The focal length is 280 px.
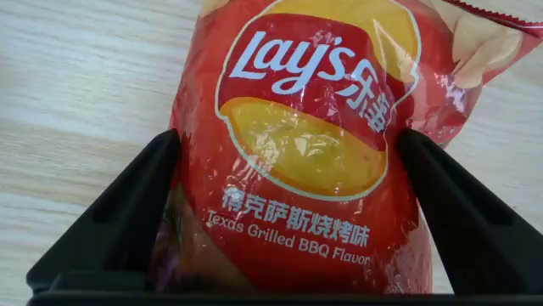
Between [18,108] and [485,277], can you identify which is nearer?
[485,277]

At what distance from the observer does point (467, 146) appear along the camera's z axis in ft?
0.584

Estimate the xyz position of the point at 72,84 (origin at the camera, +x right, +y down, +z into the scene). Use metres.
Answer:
(-0.115, -0.040, 0.162)

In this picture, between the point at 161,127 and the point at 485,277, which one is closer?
the point at 485,277

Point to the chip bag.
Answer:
(313, 153)

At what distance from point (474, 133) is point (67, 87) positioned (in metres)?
0.252

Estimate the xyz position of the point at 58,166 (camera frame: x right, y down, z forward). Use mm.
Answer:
(-120, 8, 159)

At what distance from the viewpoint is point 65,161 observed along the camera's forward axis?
159 mm

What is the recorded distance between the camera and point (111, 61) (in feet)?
0.541

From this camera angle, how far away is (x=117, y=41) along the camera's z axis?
166mm

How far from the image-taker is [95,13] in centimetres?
16.6

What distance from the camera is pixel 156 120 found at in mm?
165

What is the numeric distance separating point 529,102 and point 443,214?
0.158m

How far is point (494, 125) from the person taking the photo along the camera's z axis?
0.181 m

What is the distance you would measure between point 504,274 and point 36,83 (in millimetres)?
224

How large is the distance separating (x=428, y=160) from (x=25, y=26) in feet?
0.726

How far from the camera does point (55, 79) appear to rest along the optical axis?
0.531 ft
